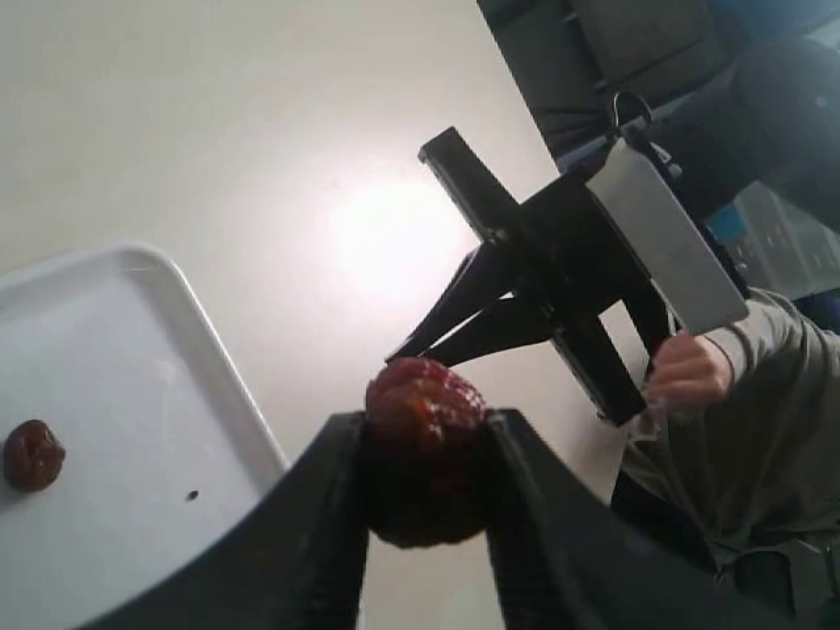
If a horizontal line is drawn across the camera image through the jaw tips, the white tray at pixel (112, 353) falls above it.
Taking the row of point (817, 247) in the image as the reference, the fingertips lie below it.
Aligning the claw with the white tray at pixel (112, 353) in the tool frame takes 0.15 metres left and 0.07 metres down.
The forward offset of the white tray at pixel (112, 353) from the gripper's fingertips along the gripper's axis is 0.18 metres.
